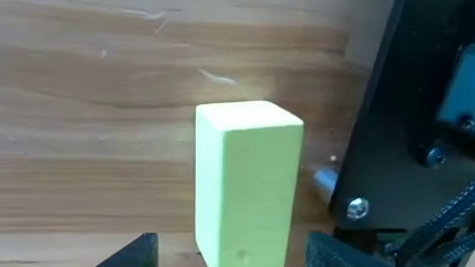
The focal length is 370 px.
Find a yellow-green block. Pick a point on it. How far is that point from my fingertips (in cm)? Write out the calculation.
Where the fingertips would meet: at (235, 246), depth ≈ 10.9 cm
Yellow-green block: at (247, 131), depth ≈ 11.9 cm
Ahead = object depth − fingertip depth = 11.9 − 10.9 = 1.0 cm
Right of the fingertips ≈ 0.5 cm
Down from the fingertips ≈ -3.5 cm
Total distance = √(ahead² + right² + down²) = √(1.0² + 0.5² + (-3.5)²) = 3.7 cm
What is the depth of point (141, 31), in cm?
12.5
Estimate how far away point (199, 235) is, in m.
0.16
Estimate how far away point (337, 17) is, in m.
0.14
